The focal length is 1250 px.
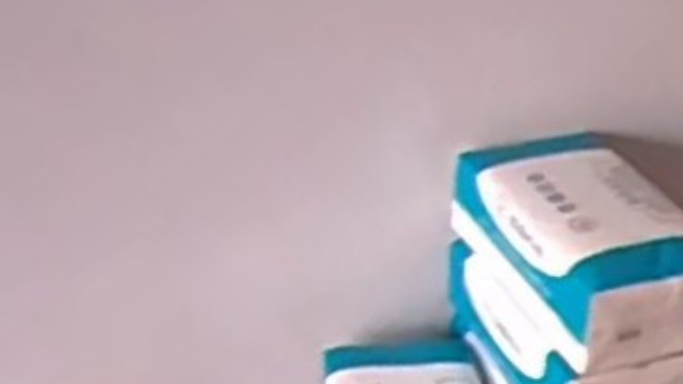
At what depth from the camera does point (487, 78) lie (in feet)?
2.93

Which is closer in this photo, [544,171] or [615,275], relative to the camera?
[615,275]

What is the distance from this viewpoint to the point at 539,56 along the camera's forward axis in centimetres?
91.3

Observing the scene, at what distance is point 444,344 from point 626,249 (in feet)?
0.55

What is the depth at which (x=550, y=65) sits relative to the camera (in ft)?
3.04

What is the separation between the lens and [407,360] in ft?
2.45

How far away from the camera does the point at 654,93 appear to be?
1012mm

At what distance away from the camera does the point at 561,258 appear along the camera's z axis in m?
0.64

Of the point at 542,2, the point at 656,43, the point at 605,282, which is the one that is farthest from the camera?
the point at 656,43

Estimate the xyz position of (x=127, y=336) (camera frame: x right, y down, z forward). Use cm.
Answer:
(-14.0, 9.5, 83.8)

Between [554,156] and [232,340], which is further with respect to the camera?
[232,340]

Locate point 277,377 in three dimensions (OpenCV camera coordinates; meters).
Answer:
(-0.045, 0.132, 0.897)

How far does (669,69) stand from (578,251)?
409 millimetres

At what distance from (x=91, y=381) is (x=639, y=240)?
393 mm

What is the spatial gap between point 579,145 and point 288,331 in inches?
10.47

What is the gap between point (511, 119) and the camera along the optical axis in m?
0.93

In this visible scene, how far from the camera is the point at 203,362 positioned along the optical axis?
871 mm

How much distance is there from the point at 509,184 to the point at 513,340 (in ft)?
0.29

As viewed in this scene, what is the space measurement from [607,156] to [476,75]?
0.19 meters

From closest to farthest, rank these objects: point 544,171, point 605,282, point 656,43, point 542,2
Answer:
point 605,282
point 544,171
point 542,2
point 656,43

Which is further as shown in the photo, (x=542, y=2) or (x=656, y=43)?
(x=656, y=43)

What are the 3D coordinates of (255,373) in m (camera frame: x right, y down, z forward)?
(-0.060, 0.128, 0.890)

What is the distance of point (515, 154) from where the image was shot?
2.343 ft
